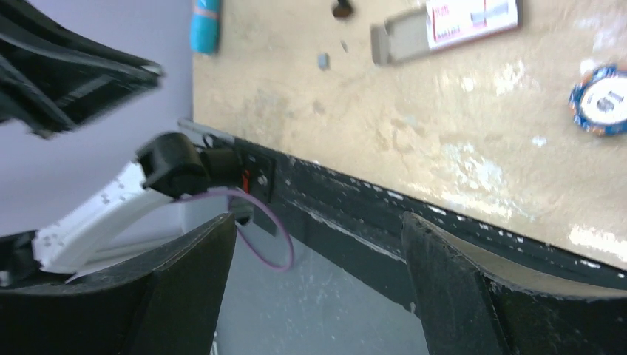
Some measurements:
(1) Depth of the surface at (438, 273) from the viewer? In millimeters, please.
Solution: Approximately 103 millimeters.
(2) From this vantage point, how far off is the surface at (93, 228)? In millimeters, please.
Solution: Approximately 436 millimeters.
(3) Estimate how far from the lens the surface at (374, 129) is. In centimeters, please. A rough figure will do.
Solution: Approximately 34 centimeters.
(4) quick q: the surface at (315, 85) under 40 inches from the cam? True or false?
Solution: True.
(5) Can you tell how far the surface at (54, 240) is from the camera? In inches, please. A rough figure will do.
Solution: Approximately 17 inches.
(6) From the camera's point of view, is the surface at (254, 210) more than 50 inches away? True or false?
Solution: False.
